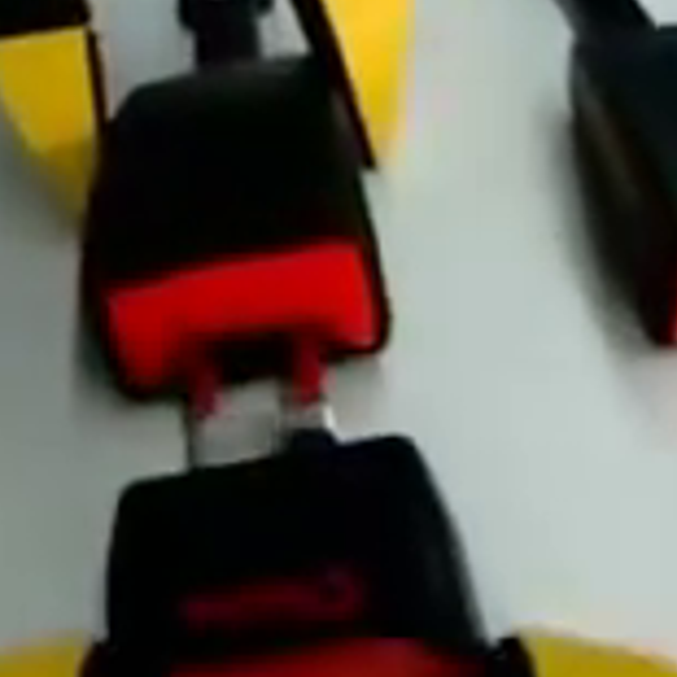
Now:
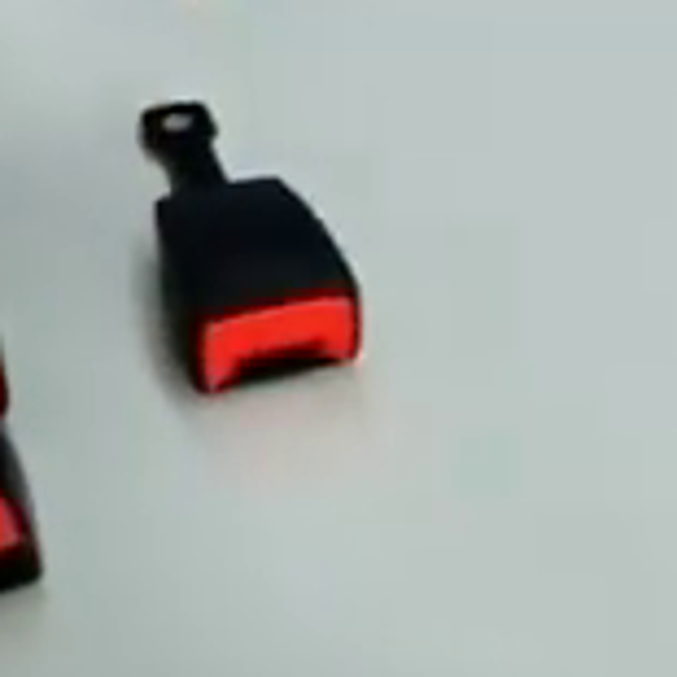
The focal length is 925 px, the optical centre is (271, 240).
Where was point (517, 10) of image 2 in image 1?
out of view
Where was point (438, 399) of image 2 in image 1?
out of view
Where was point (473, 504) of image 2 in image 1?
out of view
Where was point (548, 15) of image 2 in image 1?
out of view
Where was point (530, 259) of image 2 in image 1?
out of view
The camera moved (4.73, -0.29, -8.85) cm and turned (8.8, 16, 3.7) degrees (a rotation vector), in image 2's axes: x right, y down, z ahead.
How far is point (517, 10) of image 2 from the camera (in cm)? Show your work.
Match in image 1: out of view, so can't triangulate
Depth by eye ≈ 46.4 cm
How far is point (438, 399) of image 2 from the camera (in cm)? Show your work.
Match in image 1: out of view, so can't triangulate
Depth by eye ≈ 25.5 cm
